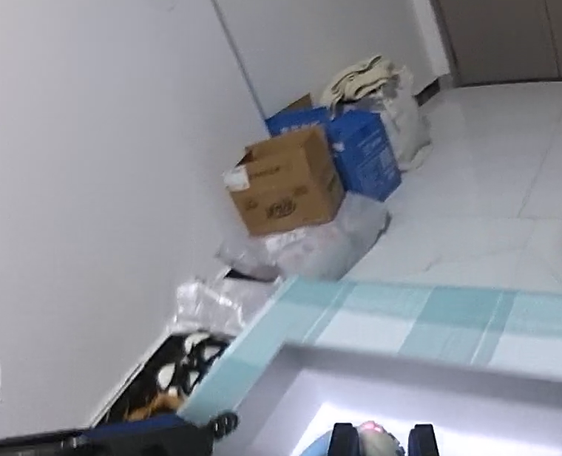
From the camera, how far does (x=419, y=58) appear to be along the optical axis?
2.267 m

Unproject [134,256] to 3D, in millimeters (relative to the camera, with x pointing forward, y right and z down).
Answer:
(1140, -380, 61)

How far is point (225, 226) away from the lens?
1347 millimetres

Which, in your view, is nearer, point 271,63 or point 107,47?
point 107,47

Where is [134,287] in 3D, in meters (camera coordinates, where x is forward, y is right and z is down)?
(1.134, -0.383, 0.136)

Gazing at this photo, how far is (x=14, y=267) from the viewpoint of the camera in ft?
3.013

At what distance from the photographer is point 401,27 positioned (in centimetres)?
212.7

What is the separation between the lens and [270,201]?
1.236 metres

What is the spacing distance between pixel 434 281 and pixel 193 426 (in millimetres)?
960

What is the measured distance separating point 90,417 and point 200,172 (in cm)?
71.6

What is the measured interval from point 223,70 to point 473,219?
85.9 centimetres

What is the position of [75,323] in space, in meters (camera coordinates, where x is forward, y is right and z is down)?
(1.017, -0.511, 0.203)

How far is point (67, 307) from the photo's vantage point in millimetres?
1006

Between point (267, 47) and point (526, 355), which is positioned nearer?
point (526, 355)

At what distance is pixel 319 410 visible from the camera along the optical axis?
0.956 feet

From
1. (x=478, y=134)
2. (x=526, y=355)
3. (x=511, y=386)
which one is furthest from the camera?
(x=478, y=134)

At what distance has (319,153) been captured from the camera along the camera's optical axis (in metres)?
1.238

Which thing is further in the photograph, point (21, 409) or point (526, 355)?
point (21, 409)

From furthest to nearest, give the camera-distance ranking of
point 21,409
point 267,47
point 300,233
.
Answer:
1. point 267,47
2. point 300,233
3. point 21,409

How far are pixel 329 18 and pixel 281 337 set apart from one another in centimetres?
163.6

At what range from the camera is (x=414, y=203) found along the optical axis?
1386 mm

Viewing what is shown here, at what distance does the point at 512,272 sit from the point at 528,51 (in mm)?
1694

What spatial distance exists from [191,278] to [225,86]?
0.575 meters
